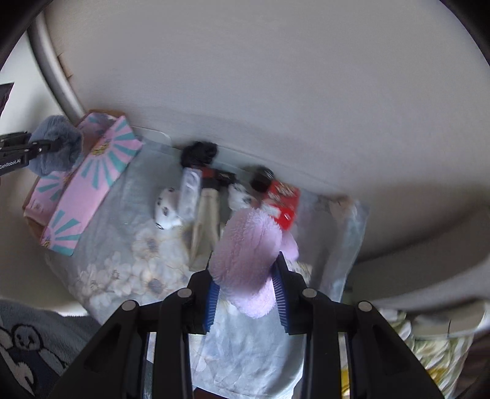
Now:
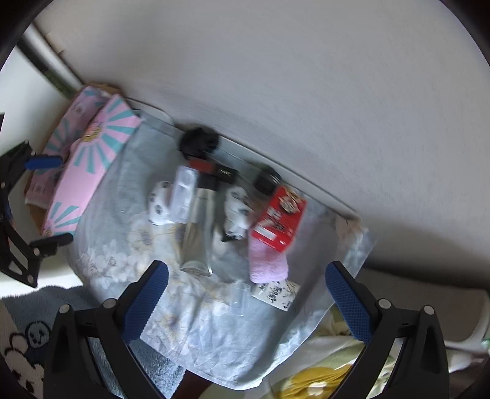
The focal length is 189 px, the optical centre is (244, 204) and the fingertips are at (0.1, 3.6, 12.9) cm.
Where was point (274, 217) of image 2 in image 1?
[275, 198]
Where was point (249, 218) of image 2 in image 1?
[252, 205]
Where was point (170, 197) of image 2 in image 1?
[177, 198]
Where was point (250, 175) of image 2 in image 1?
[246, 177]
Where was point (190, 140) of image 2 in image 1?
[192, 150]
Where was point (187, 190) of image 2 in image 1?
[193, 191]
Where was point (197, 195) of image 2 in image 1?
[202, 195]
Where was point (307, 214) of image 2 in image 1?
[303, 203]
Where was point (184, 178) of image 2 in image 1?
[190, 179]
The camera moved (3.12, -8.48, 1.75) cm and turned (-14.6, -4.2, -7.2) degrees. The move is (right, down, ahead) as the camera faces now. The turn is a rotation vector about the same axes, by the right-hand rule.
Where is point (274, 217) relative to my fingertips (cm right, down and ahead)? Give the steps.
Match in image 1: (275, 198)
Lens distortion: small
Without the rotation = (275, 198) rotated by (14.6, 4.2, 7.2) degrees = (295, 153)
Parallax in y = 153 - 217 = -64 px
Pixels from centre = 153 - 204 = -51 px
Depth = (focal length · move down - pixels from centre · move ahead) / parallax = (189 · (-8.48) - (-51) · 1.75) / (-64) = (-1602.72 - (-89.25)) / (-64) = -1513.47 / (-64) = 23.6 cm
Right of the camera = (x - centre x) · depth / focal length = (274 - 244) · 23.6 / 189 = 3.7 cm
Down from the camera = (y - centre y) · depth / focal length = (217 - 204) · 23.6 / 189 = 1.6 cm
Offset = (right, down, depth) - fingertips = (3.7, 1.6, 23.6) - (0.1, 3.6, 12.9) = (3.6, -2.0, 10.7) cm
Between the fingers? no
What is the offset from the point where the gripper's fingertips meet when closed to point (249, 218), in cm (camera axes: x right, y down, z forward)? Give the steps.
Match in image 1: (252, 205)
Lens distortion: small
Without the rotation = (252, 205) rotated by (14.6, 4.2, 7.2) degrees = (269, 158)
Parallax in y = 158 - 218 = -60 px
Pixels from centre = 158 - 204 = -46 px
Depth = (focal length · move down - pixels from centre · move ahead) / parallax = (189 · (-8.48) - (-46) · 1.75) / (-60) = (-1602.72 - (-80.5)) / (-60) = -1522.22 / (-60) = 25.4 cm
Right of the camera = (x - centre x) · depth / focal length = (249 - 244) · 25.4 / 189 = 0.7 cm
Down from the camera = (y - centre y) · depth / focal length = (218 - 204) · 25.4 / 189 = 1.9 cm
Offset = (right, down, depth) - fingertips = (0.7, 1.9, 25.4) - (0.1, 3.6, 12.9) = (0.6, -1.7, 12.5) cm
Between the fingers? no
